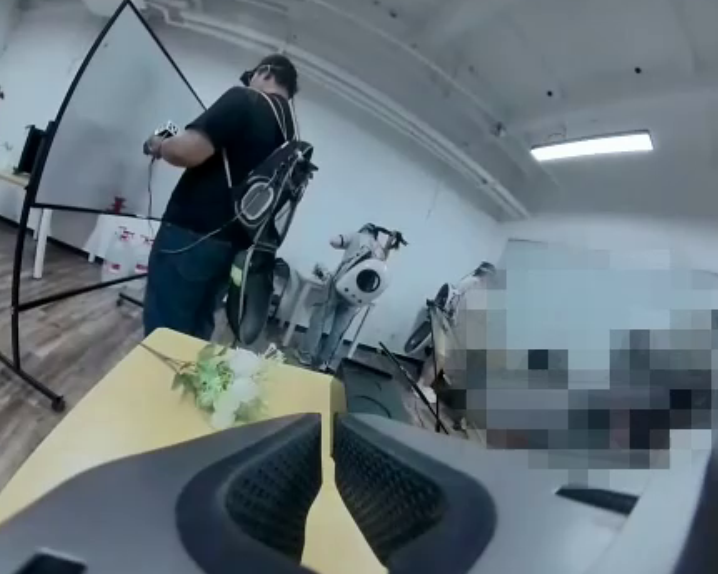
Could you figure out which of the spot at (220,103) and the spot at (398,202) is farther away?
the spot at (398,202)
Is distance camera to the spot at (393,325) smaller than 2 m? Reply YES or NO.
NO
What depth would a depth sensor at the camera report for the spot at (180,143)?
approx. 0.72 m
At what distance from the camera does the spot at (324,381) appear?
approx. 0.62 m
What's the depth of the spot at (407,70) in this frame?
approx. 2.55 m
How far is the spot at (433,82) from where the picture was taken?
approx. 2.65 m
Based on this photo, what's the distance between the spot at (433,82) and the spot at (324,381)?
approx. 3.61 m
